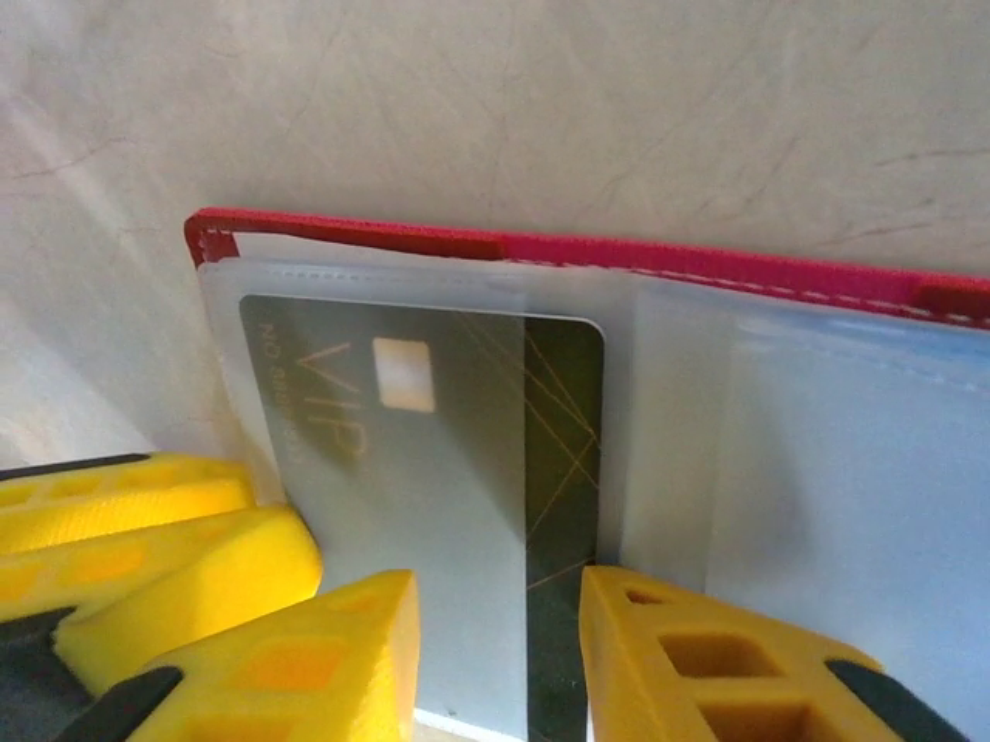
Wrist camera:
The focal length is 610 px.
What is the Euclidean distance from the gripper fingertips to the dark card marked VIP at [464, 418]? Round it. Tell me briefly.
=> Around 0.03 m, I'd say.
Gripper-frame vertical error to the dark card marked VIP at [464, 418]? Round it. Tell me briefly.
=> It's 0.03 m up in the gripper's frame.
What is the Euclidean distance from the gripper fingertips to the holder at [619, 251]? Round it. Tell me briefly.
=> Around 0.06 m, I'd say.
